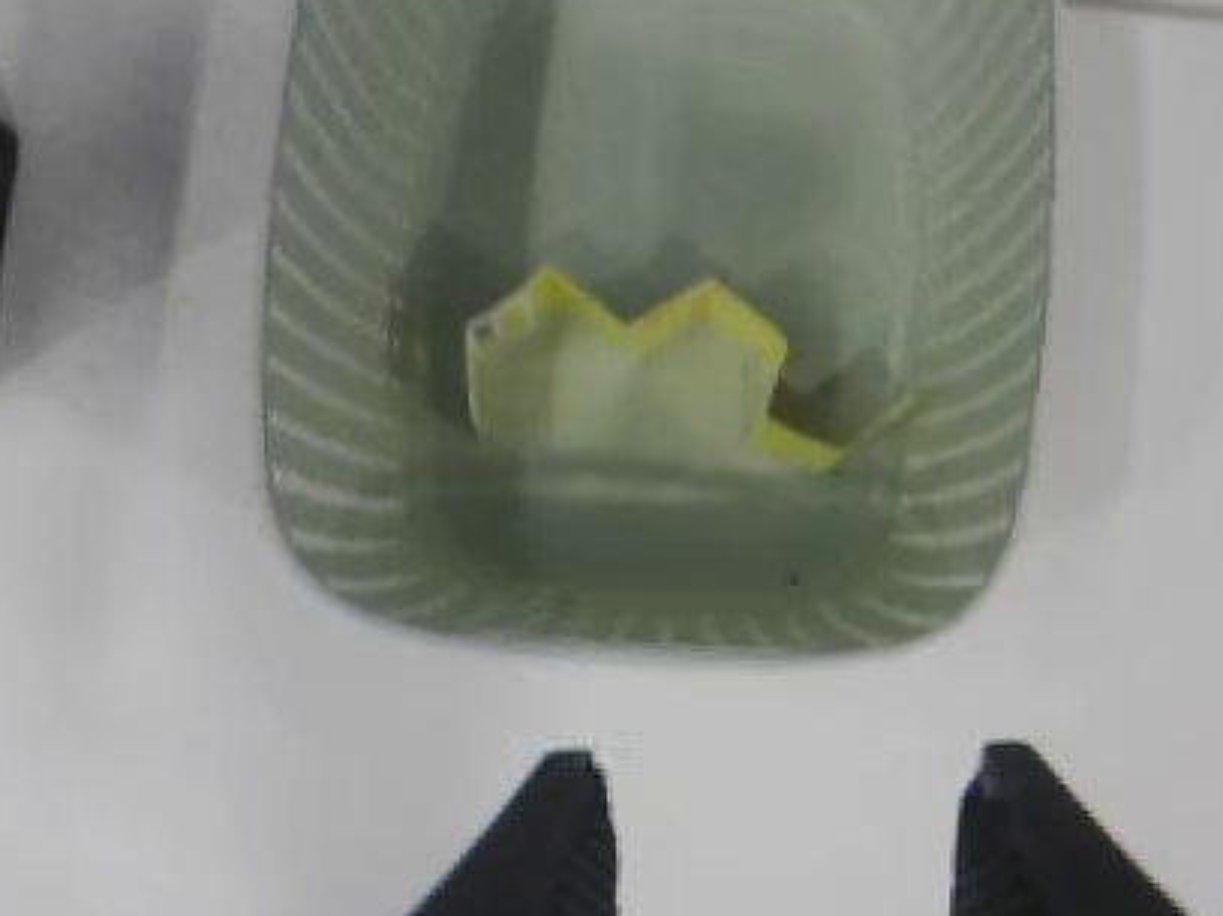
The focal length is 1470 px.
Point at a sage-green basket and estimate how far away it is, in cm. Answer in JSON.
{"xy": [638, 55], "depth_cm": 39.3}
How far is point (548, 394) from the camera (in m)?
0.369
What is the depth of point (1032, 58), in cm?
32.1
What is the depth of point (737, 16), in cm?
39.6
